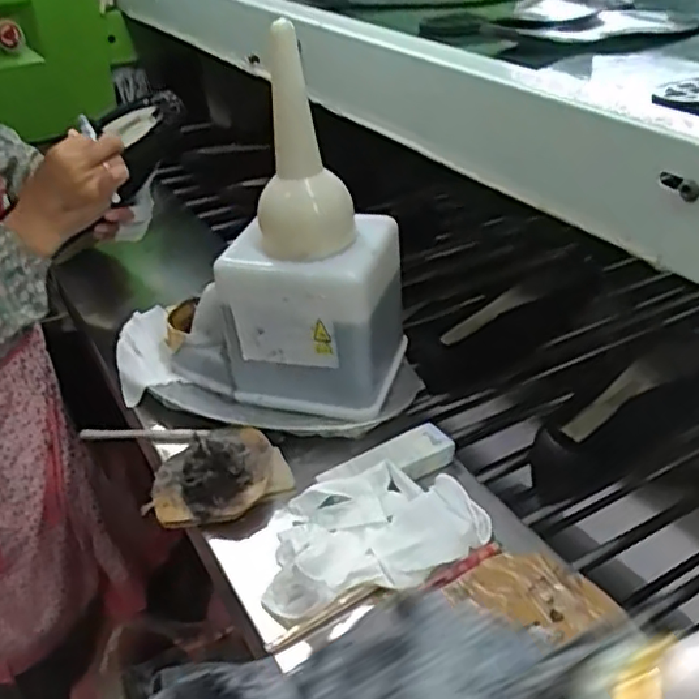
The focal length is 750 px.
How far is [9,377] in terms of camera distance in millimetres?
965

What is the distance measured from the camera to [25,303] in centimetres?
74.7

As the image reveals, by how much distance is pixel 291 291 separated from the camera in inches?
26.75

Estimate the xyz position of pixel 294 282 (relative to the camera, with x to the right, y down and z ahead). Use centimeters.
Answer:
(-5.0, -6.1, 67.6)

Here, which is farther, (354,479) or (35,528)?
(35,528)

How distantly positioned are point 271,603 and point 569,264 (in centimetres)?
54.0

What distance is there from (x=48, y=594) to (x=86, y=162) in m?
0.61

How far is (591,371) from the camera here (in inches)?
34.82

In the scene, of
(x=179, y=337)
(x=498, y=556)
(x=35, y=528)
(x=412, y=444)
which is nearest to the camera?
(x=498, y=556)

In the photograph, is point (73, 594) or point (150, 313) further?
point (73, 594)

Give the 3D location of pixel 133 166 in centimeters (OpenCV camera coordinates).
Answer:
(-26.2, -22.3, 90.7)

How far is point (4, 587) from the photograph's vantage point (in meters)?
1.00

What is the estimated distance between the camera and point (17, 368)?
0.98 m

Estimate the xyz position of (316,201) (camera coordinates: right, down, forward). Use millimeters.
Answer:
(-31, -138, 696)

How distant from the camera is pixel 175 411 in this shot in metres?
0.77

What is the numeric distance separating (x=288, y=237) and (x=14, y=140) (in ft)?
1.80

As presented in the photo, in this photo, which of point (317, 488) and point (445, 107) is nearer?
point (317, 488)

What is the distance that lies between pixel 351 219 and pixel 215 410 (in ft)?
0.79

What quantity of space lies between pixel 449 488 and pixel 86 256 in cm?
70.1

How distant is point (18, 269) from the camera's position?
74.3cm

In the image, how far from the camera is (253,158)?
4.491 feet

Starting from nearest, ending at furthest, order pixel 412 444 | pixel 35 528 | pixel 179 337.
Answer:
1. pixel 412 444
2. pixel 179 337
3. pixel 35 528

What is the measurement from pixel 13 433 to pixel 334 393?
1.565ft
